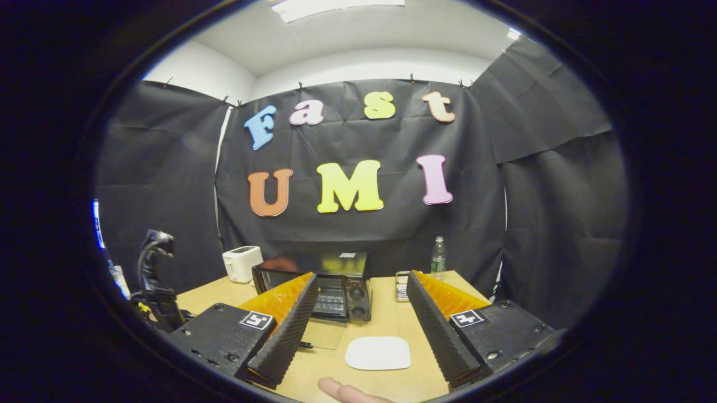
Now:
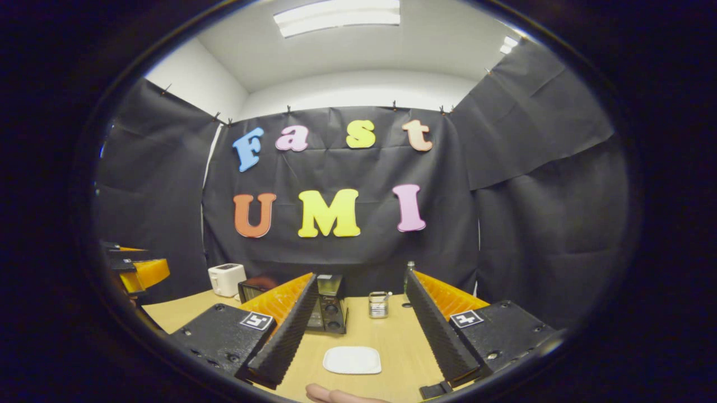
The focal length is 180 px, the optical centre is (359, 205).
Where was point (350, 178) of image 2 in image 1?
[371, 149]
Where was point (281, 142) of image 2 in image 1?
[295, 117]
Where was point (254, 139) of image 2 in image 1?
[266, 116]
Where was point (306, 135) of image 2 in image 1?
[321, 109]
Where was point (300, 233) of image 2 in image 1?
[319, 208]
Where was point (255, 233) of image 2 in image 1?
[271, 211]
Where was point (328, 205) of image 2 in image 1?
[348, 177]
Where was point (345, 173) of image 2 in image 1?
[365, 144]
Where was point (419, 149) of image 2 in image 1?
[441, 119]
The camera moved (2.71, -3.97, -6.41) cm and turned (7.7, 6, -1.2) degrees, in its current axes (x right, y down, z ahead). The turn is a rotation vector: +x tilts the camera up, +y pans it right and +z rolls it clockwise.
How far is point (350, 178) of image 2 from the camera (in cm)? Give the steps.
Match in image 1: (371, 149)
Lens distortion: too large to triangulate
Depth ≈ 111.3 cm
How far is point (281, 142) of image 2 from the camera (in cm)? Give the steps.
Match in image 1: (295, 117)
Lens distortion: too large to triangulate
Depth ≈ 114.7 cm
